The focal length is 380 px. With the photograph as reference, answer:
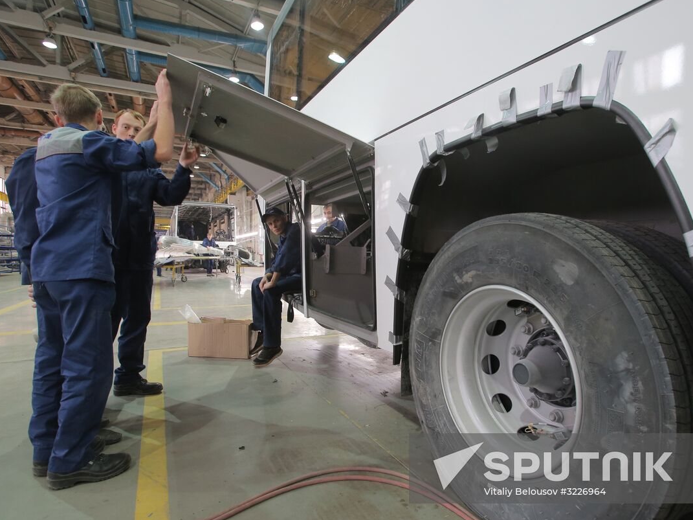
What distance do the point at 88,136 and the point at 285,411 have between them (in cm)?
172

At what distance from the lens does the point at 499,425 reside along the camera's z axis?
1333 mm

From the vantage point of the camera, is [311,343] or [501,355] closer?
[501,355]

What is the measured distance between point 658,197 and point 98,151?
232 cm

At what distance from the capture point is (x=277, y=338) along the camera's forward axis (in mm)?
3238

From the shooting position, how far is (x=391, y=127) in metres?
1.86

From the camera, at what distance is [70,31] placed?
739 cm

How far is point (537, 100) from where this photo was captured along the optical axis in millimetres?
1079

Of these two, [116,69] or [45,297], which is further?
[116,69]

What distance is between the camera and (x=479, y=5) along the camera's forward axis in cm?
132

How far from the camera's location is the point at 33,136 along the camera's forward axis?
52.2ft

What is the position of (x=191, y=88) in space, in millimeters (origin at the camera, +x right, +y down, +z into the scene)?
(-738, -830, 1942)

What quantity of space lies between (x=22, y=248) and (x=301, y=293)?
5.76 ft

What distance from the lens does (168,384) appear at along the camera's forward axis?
2.96m

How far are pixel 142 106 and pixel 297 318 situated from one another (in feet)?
32.4

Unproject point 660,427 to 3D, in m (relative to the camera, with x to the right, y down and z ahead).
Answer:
(0.68, 0.36, 0.77)

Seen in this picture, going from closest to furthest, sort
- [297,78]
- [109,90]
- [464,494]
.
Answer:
[464,494] < [297,78] < [109,90]

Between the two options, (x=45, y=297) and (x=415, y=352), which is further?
(x=45, y=297)

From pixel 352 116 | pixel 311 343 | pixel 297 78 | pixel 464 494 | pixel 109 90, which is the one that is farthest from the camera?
pixel 109 90

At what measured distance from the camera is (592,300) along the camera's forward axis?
907mm

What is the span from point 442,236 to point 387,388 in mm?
1384

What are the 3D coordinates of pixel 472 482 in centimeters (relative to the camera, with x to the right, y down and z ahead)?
(42, 74, 125)

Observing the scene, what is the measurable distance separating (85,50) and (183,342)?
9.10 metres
